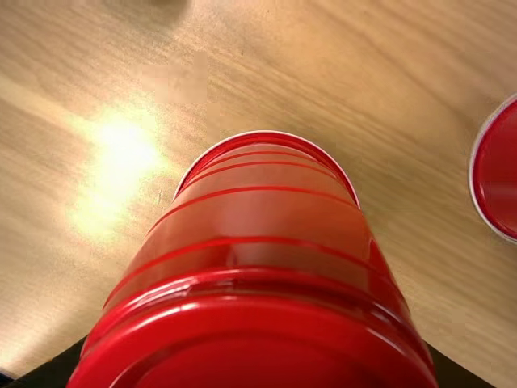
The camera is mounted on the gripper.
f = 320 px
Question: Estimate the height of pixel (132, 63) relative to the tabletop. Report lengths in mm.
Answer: 0

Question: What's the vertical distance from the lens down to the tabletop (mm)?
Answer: 190

